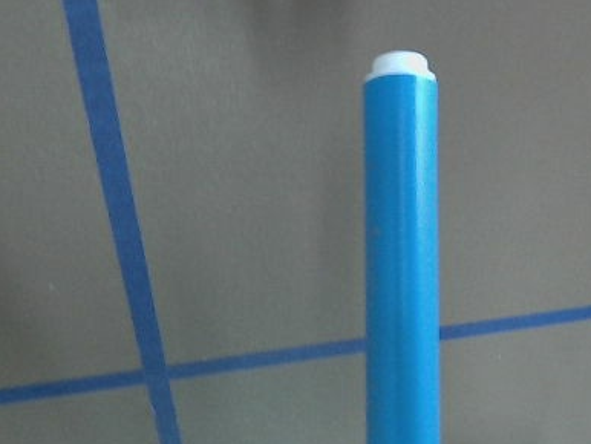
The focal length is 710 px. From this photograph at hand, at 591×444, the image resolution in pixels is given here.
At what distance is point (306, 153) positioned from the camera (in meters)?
0.267

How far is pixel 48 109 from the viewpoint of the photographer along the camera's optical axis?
0.785ft

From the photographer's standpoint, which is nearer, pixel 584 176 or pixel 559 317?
pixel 584 176

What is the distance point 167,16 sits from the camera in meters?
0.226

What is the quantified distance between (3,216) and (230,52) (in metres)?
0.104

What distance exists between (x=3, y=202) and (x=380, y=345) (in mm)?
179

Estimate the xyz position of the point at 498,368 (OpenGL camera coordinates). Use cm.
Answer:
(10.9, -7.8, -37.3)

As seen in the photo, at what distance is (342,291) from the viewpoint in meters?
0.316

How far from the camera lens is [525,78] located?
0.261 metres

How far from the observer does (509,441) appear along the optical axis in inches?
16.61

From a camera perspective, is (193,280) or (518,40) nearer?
(518,40)

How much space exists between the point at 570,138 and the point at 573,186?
2.6 cm

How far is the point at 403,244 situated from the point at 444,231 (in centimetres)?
18.2

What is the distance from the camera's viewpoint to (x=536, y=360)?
0.375 meters

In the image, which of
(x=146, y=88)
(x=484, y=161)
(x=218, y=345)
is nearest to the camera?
(x=146, y=88)

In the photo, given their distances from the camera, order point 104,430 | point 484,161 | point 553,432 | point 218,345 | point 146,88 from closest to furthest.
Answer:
point 146,88
point 484,161
point 218,345
point 104,430
point 553,432

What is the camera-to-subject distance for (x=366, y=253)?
133mm

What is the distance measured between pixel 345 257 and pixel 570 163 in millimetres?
103

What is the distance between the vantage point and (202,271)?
0.295 m

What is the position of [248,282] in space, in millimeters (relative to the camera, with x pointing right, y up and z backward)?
(-20, -26, -303)

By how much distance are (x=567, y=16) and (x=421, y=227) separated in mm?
160

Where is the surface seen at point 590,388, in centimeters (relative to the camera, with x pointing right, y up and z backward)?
(17.1, -9.6, -40.0)
